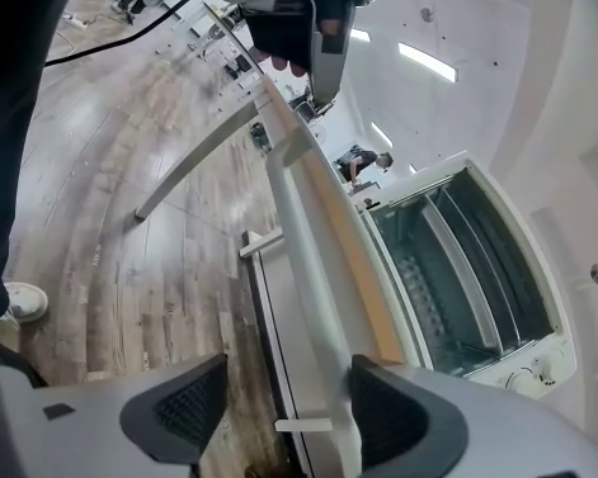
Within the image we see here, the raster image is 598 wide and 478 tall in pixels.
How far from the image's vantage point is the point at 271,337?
1.082 m

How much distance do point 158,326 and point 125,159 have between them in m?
0.853

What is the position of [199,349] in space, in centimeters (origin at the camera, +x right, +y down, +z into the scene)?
(-43.3, 47.5, 68.5)

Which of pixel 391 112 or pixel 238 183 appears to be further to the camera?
pixel 391 112

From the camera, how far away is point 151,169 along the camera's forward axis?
0.891 meters

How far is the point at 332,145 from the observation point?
6445 millimetres

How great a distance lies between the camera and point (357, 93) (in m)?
5.791

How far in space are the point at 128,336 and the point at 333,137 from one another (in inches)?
283.45

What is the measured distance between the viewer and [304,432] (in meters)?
0.809

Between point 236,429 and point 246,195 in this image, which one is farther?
point 246,195

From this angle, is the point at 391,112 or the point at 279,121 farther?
the point at 391,112

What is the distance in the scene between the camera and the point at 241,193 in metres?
1.741

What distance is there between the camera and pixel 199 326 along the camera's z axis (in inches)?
29.50

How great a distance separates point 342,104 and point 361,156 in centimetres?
447.5

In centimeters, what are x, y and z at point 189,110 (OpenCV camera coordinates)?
(-101.6, -127.1, 154.5)

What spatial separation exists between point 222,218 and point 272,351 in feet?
3.158

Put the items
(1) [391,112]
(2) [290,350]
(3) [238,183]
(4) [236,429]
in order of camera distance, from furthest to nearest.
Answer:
(1) [391,112], (3) [238,183], (2) [290,350], (4) [236,429]

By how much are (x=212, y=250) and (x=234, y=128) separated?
725 millimetres

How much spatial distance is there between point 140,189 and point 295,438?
1655 millimetres

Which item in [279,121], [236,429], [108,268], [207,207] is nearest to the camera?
[279,121]

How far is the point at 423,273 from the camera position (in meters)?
0.460

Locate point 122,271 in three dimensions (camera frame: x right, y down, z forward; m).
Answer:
(-0.669, 0.105, 0.555)

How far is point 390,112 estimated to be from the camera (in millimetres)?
5087
